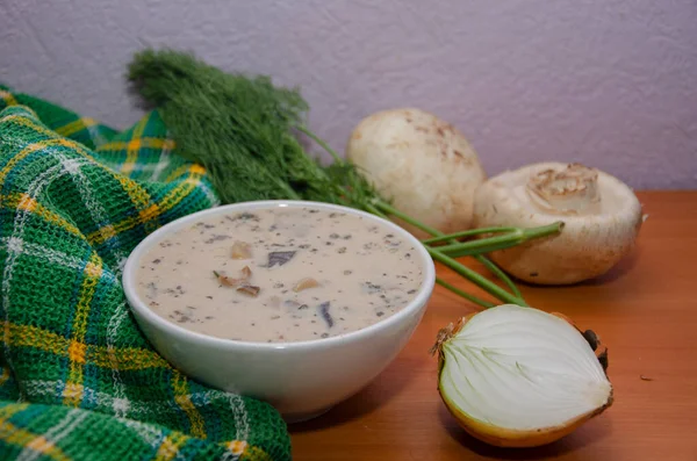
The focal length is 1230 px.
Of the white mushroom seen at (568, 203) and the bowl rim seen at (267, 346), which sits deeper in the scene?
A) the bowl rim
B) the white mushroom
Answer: B
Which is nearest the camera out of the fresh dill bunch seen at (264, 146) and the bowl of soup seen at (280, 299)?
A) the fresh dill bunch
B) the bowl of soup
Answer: B
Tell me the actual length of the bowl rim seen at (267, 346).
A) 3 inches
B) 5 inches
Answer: B
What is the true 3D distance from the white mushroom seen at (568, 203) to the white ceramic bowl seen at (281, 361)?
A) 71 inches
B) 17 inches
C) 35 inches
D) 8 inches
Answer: D
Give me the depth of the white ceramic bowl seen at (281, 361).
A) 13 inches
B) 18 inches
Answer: B
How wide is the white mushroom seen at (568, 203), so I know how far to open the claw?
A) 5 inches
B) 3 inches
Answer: B
